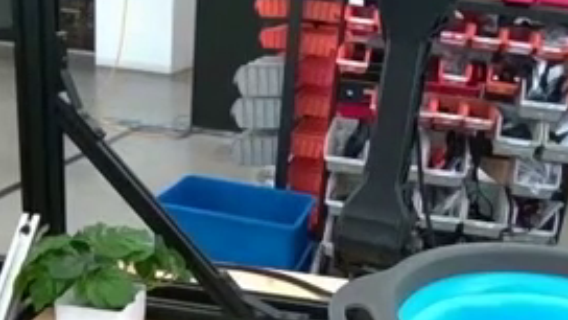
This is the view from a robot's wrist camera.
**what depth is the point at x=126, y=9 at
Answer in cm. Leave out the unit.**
540

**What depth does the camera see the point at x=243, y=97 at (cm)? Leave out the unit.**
279

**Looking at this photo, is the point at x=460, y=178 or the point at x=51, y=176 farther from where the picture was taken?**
point at x=460, y=178

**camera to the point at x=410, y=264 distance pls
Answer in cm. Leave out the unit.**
35

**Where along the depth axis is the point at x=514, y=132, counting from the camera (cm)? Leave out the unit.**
220

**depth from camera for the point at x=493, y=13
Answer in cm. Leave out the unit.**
216

